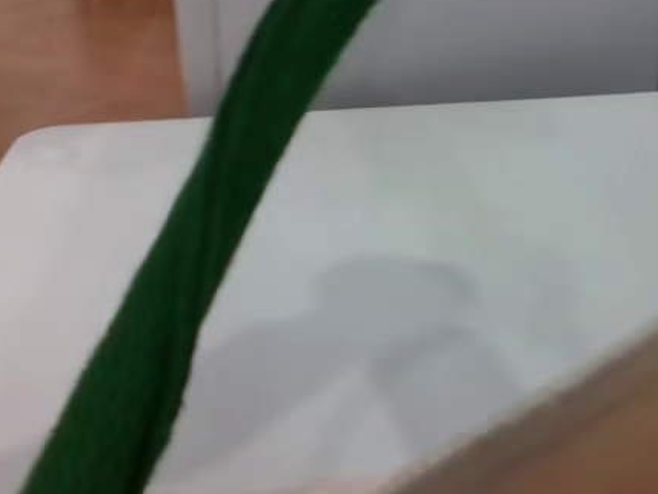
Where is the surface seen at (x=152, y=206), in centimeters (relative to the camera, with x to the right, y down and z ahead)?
(-10.8, -2.5, 58.7)

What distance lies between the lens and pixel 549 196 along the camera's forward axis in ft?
1.87

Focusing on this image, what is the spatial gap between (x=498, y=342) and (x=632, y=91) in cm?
39.0

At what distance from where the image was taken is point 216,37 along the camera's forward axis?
0.69 metres

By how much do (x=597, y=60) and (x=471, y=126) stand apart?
0.481 feet

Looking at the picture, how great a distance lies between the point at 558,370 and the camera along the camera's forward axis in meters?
0.43

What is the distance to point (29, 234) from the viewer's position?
565 mm

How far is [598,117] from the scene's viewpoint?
2.176 ft

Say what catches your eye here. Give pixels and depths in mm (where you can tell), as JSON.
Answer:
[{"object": "table", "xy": [435, 213], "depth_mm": 558}, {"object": "handle", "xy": [206, 242]}, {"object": "wooden floor", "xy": [37, 43]}]

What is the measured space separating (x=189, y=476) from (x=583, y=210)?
0.948ft

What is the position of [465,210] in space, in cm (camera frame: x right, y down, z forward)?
(8.2, -2.2, 55.9)

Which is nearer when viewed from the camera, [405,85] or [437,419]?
[437,419]

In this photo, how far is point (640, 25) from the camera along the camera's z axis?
0.72 meters

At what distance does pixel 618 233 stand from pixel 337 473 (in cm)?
23.9

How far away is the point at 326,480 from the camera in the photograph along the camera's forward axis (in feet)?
1.25

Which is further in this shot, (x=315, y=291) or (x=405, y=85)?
(x=405, y=85)

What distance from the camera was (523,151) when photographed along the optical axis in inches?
24.54
